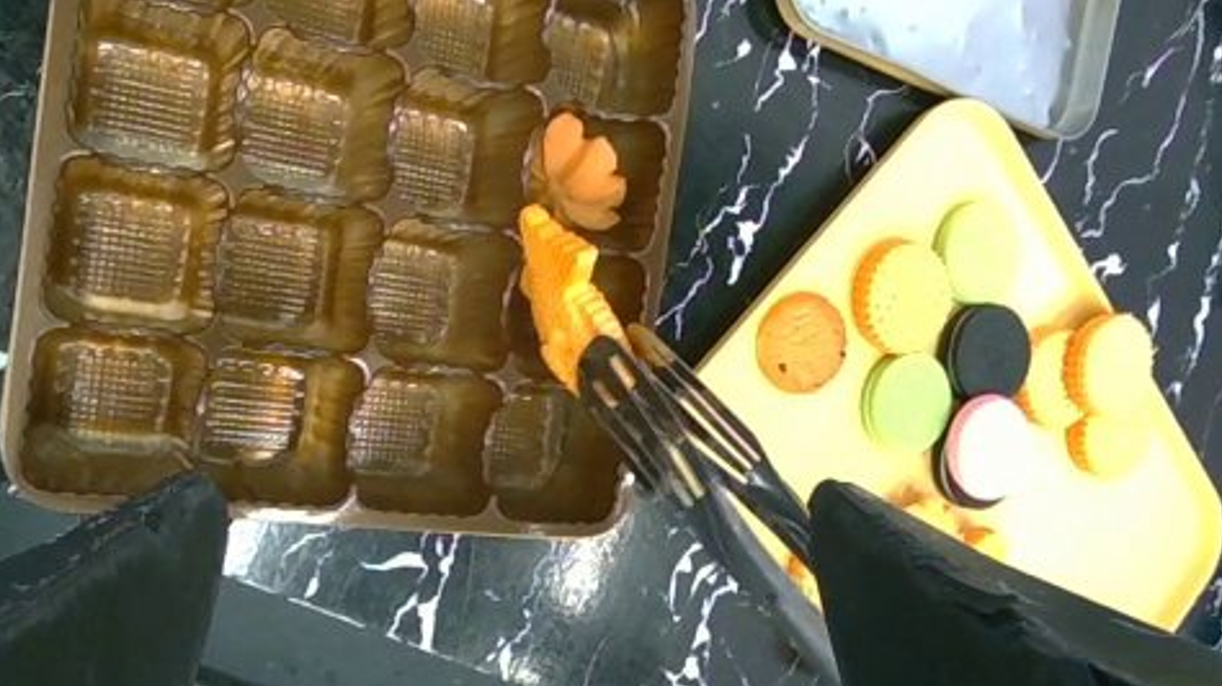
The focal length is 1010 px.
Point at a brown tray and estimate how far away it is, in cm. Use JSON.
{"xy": [310, 47], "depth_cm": 30.6}
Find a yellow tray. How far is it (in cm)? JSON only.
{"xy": [1135, 542], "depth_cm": 50.9}
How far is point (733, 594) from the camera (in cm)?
41.1
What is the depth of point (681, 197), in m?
0.384
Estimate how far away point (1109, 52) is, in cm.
47.6
